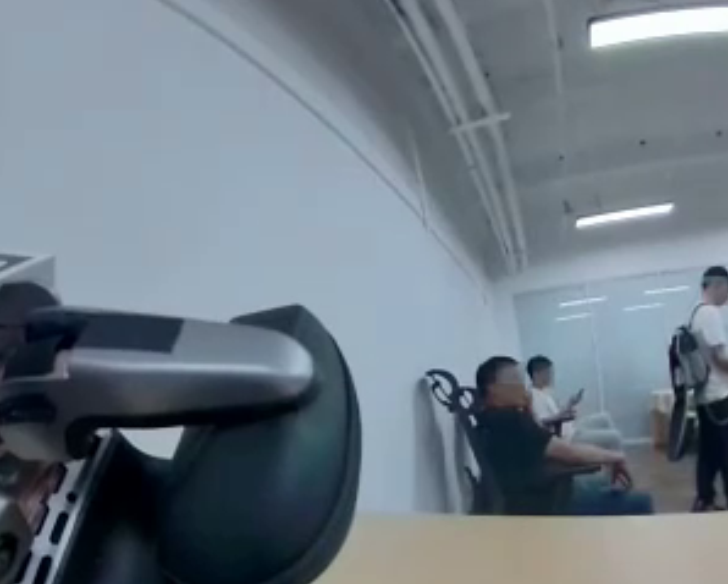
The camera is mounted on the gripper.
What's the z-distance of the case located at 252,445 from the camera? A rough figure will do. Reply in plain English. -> Roughly 10 centimeters.
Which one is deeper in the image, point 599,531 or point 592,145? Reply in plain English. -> Point 592,145 is further away.
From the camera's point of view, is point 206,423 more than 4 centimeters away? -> Yes.
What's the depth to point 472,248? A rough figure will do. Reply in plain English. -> That's 400 centimeters.
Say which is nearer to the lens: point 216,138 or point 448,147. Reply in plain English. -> Closer: point 216,138
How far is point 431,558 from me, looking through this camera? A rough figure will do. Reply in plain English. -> I'd estimate 56 centimeters.
